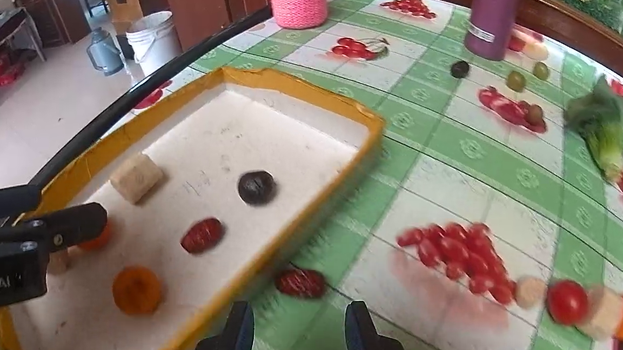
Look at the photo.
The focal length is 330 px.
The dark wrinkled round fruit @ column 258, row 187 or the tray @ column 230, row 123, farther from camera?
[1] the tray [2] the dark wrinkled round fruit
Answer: [1] the tray
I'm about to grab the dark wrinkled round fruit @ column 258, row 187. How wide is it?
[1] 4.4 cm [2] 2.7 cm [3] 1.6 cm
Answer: [2] 2.7 cm
